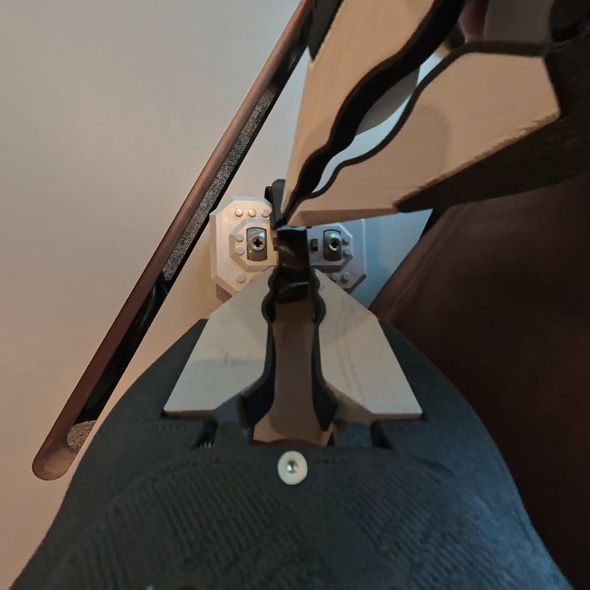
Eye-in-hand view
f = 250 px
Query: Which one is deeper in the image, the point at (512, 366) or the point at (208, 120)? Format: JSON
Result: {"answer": "point at (208, 120)"}
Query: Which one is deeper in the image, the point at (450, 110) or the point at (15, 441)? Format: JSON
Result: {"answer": "point at (15, 441)"}
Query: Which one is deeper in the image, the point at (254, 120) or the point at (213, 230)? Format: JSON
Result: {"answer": "point at (254, 120)"}
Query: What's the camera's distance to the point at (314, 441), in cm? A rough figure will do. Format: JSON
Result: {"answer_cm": 19}
